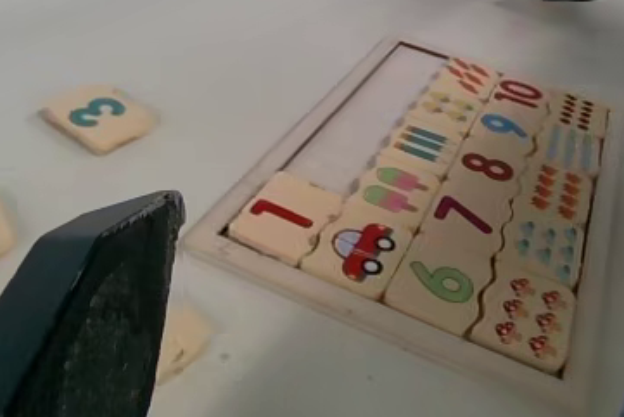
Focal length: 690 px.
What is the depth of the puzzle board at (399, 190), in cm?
25.6
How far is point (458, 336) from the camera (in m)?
0.204
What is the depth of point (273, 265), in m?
0.216
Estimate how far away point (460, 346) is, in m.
0.201
